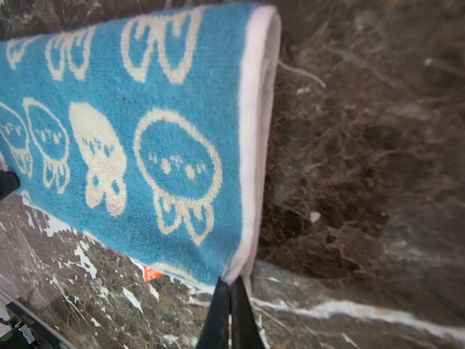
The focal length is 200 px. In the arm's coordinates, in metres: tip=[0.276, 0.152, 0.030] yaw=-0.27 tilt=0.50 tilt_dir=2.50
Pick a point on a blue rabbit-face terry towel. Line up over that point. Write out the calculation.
Blue rabbit-face terry towel: pixel (122, 112)
Spot straight below the gripper: (243, 259)
Error right in the image ≈ -0.054 m
Error up in the image ≈ 0.076 m
Image right, in the arm's axes = (cos(yaw), sin(yaw)) = (cos(-0.27), sin(-0.27)) = (0.964, -0.267)
Image up, in the arm's axes = (-sin(yaw), cos(yaw)) = (0.267, 0.964)
Move = error right × image right + error up × image up = -0.054 × (0.964, -0.267) + 0.076 × (0.267, 0.964) = (-0.032, 0.088) m
Goal = tip + move = (0.276, 0.152) + (-0.032, 0.088) = (0.244, 0.240) m
Length of the move = √((-0.032)² + 0.088²) = 0.094 m
Lined up already (within 0.02 m)? 0.094 ≥ 0.02, so no
